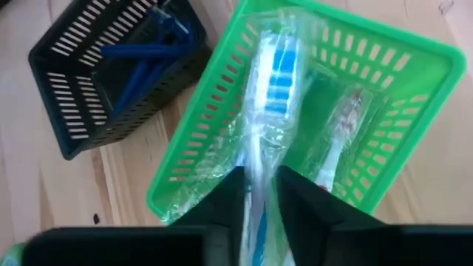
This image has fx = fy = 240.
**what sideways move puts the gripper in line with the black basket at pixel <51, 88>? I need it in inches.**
Probably 7.2 inches left.

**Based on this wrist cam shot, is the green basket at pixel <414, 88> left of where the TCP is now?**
nope

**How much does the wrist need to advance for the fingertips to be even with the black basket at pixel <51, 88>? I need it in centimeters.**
Something like 12.0 centimeters.

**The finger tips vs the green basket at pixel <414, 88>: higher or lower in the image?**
The finger tips are lower in the image.

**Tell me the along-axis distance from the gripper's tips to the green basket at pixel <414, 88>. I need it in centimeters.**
2.4 centimeters from the fingertips.

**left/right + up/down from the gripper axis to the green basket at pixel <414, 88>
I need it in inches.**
It's 3.0 inches right and 1.4 inches up in the gripper's frame.

